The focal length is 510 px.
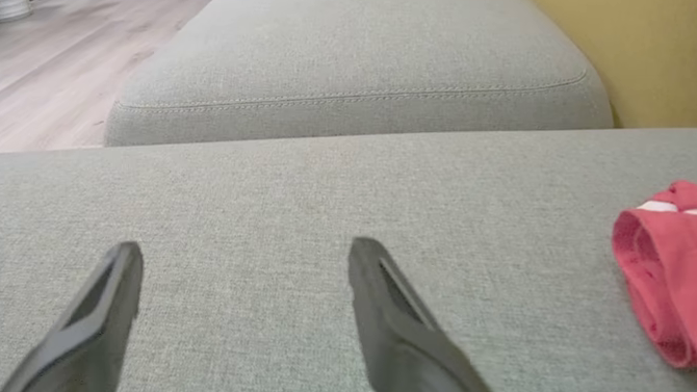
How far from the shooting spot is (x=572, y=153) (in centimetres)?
33.8

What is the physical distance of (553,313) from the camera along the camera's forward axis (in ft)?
0.681

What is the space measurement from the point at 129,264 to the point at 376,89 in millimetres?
476

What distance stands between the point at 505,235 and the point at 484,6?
556 mm

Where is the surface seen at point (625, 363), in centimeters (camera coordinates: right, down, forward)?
(9.0, 5.6, 18.9)

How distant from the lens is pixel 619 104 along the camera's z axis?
59.3cm

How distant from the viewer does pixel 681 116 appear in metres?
0.523

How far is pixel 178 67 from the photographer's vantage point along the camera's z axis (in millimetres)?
603

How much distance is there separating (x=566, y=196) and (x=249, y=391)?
192mm

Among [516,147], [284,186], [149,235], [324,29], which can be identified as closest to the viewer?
[149,235]

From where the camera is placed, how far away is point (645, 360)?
0.622 ft

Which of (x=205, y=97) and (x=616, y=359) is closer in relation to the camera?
(x=616, y=359)

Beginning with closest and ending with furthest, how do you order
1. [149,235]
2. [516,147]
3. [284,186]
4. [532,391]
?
[532,391]
[149,235]
[284,186]
[516,147]

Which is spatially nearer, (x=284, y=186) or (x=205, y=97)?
(x=284, y=186)

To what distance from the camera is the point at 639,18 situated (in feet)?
1.849

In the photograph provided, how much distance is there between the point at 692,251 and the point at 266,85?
0.441m

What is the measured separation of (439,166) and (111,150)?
24.0cm

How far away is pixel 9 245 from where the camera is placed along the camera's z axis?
0.794 feet

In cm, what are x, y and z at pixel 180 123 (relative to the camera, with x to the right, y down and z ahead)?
(-18.7, -8.3, 55.4)

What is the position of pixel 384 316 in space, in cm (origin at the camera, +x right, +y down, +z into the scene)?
(0.6, 2.0, 8.8)

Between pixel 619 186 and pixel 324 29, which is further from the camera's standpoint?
pixel 324 29

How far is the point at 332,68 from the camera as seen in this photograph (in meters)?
0.573

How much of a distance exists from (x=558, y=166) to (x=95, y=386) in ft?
0.961
